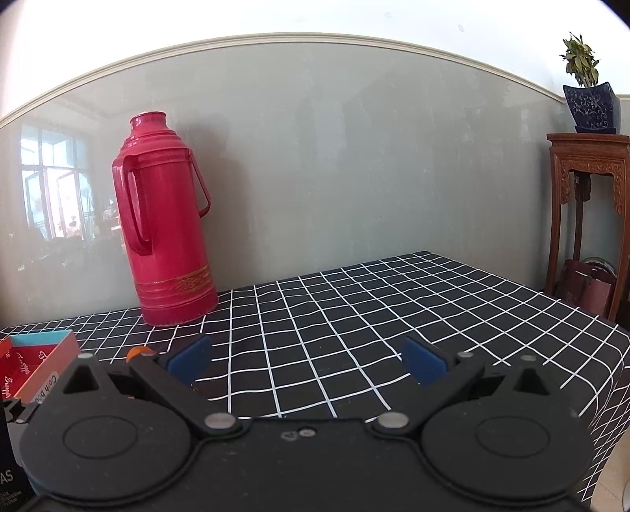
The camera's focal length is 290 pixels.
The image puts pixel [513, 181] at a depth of 73 centimeters.
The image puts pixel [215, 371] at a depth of 31 centimeters.
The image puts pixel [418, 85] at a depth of 60 centimeters.
